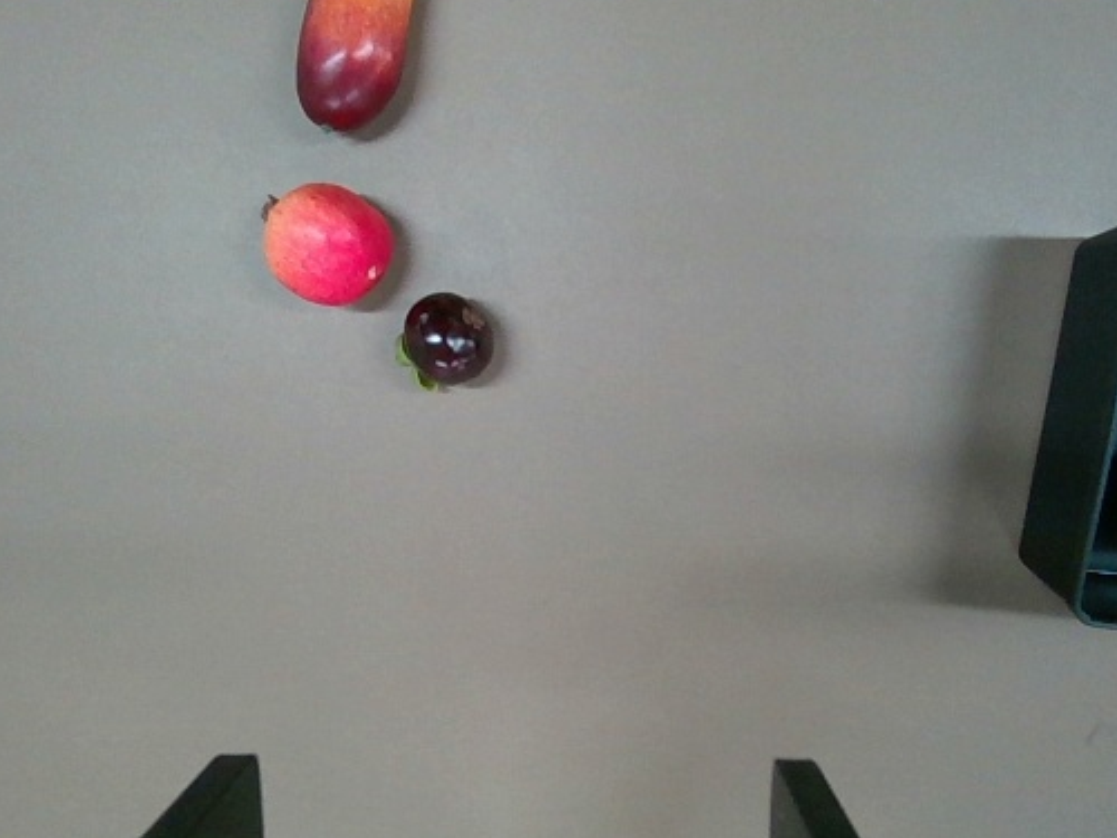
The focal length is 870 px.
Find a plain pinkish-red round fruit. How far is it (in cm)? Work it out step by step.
Pixel: (327, 237)
Edge pixels: (264, 244), (392, 244)
Size in pixels = 392 − 264 = 128 px
Actual size ≈ 7.9 cm
Distance = focal length × actual size ÷ size in pixels = 870 × 7.9 ÷ 128 = 53.7 cm
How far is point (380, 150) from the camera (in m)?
0.589
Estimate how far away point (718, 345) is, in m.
0.590
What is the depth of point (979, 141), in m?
0.556
